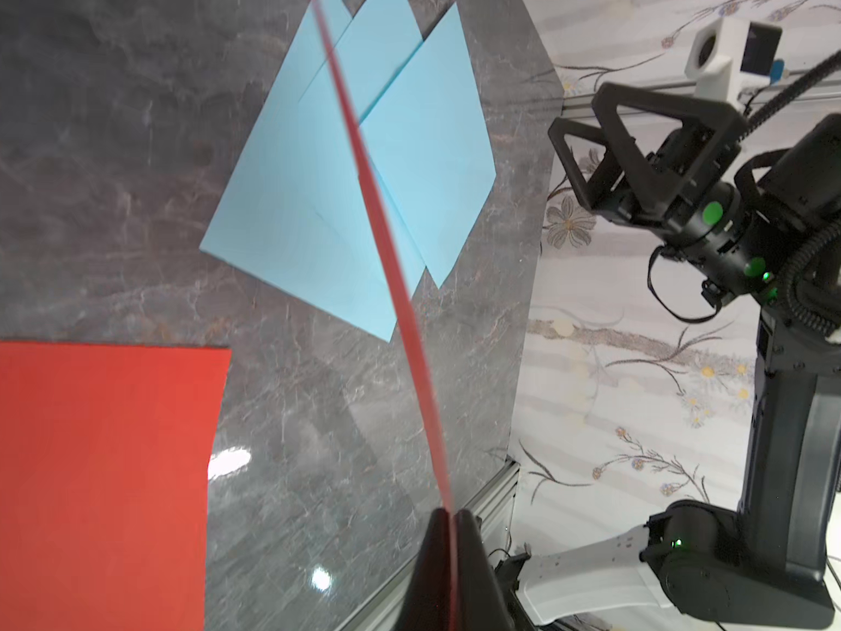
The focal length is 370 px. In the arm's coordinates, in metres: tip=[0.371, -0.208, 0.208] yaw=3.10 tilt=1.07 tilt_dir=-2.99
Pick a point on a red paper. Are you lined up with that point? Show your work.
Red paper: at (65, 437)
Going straight down, the gripper lands at: (112, 370)
Gap right in the image ~ -0.023 m
Gap up in the image ~ -0.024 m
Image right, in the arm's axes = (cos(yaw), sin(yaw)) = (cos(3.10), sin(3.10)) = (-0.999, 0.042)
Image up, in the arm's axes = (-sin(yaw), cos(yaw)) = (-0.042, -0.999)
Move = gap right * image right + gap up * image up = -0.023 * (-0.999, 0.042) + (-0.024) * (-0.042, -0.999) = (0.024, 0.023) m
Target = tip + move = (0.371, -0.208) + (0.024, 0.023) = (0.395, -0.185) m
Length of the move = sqrt(0.024**2 + 0.023**2) = 0.033 m
Lined up (within 0.02 m)? 0.033 >= 0.02, so no
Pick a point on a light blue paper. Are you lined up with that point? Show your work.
Light blue paper: at (424, 130)
Going straight down, the gripper lands at: (112, 370)
Gap right in the image ~ 0.280 m
Gap up in the image ~ 0.144 m
Image right, in the arm's axes = (cos(yaw), sin(yaw)) = (cos(3.10), sin(3.10)) = (-0.999, 0.042)
Image up, in the arm's axes = (-sin(yaw), cos(yaw)) = (-0.042, -0.999)
Move = gap right * image right + gap up * image up = 0.280 * (-0.999, 0.042) + 0.144 * (-0.042, -0.999) = (-0.286, -0.132) m
Target = tip + move = (0.371, -0.208) + (-0.286, -0.132) = (0.085, -0.340) m
Length of the move = sqrt((-0.286)**2 + (-0.132)**2) = 0.315 m
Lined up (within 0.02 m)? 0.315 >= 0.02, so no
